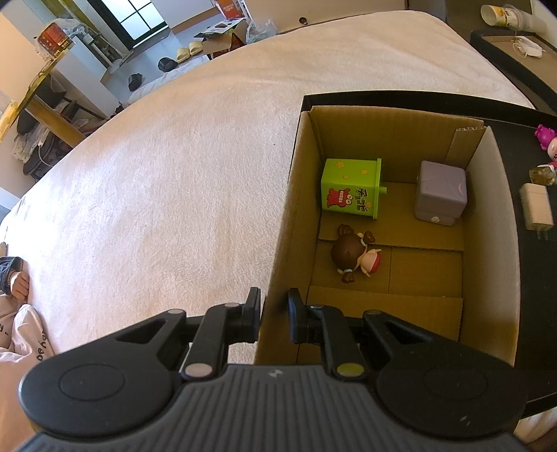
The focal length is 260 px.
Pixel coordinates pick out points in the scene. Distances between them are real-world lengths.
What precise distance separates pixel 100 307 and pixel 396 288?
37.6 centimetres

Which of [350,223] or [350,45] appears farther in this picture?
[350,45]

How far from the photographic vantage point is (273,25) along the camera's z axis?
1.010 meters

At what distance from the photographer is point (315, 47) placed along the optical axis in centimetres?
37.2

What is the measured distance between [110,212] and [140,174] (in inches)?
3.41

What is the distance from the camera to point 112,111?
54.43 inches

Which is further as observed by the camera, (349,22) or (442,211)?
(349,22)

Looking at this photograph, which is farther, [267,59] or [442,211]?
[267,59]

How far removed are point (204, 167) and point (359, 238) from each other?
23.2 cm

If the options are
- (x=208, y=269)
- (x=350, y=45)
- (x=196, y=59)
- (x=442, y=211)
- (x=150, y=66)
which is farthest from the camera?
(x=150, y=66)

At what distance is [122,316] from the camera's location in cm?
28.2

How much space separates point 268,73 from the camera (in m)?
0.380

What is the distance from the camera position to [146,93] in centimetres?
138.9

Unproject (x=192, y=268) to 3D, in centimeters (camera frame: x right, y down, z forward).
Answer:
(-9.2, 3.9, 27.8)

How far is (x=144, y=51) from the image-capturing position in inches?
76.67

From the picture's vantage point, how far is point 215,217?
298 mm

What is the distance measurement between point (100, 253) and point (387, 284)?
406mm

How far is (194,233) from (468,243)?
0.288 meters

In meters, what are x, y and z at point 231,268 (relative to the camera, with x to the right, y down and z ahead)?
(-0.045, 0.036, 0.263)

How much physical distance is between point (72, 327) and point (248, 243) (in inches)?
13.61

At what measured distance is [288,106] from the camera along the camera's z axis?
1.100 feet

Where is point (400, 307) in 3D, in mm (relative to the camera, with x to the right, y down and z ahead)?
(102, 61, 187)

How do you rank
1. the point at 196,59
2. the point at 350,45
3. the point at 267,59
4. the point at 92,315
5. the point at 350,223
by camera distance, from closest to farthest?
the point at 350,223 → the point at 92,315 → the point at 350,45 → the point at 267,59 → the point at 196,59
